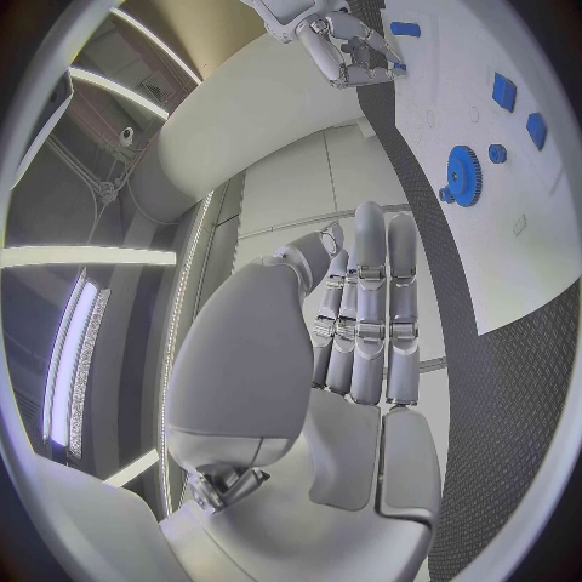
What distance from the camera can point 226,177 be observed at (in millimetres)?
1273

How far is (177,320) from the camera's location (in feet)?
4.394

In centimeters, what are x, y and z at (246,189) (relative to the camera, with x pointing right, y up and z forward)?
(-47.1, 82.1, 148.8)

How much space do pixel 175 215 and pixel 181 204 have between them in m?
0.169

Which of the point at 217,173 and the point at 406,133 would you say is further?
the point at 217,173

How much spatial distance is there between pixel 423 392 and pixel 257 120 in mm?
1756

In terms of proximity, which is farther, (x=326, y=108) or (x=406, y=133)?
(x=326, y=108)

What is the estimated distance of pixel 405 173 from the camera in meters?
0.296

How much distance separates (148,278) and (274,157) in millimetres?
1682

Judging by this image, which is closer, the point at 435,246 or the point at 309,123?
the point at 435,246

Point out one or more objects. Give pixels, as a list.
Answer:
- blue gear [462, 175]

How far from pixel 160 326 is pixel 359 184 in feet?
6.505

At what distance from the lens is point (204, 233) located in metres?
1.828

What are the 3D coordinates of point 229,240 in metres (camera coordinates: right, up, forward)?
(-0.720, 0.464, 1.731)

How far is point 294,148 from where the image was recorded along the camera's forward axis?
1.422 m

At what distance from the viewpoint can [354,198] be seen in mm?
1092

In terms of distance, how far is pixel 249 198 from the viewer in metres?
1.447

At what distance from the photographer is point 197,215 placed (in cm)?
145.4
